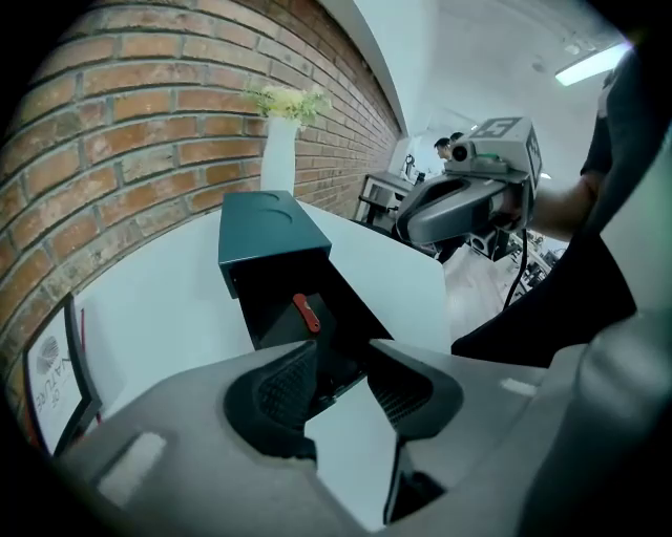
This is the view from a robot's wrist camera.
### What's the distance between the point at 381,349 and the red knife at 306,312? Round it. Spell it out.
fourteen centimetres

### What's the distance between the point at 380,391 and the point at 377,307? Round it. Spell it out.
eighteen centimetres

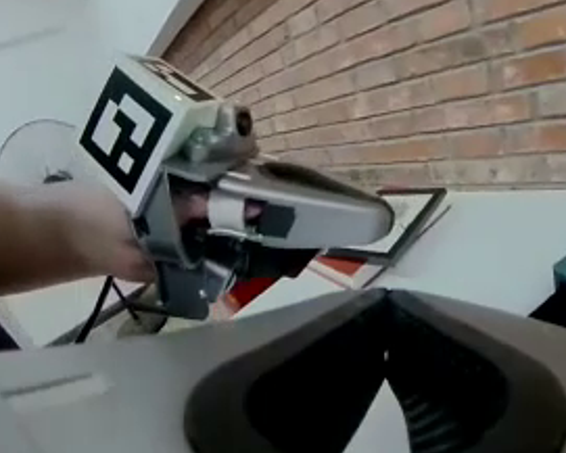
### What's the distance between the point at 203,30 and the point at 339,201? Round it. Spell it out.
one hundred nineteen centimetres

### What's the distance between the point at 521,55 and the point at 326,113? Round it. Spell it out.
fifty centimetres

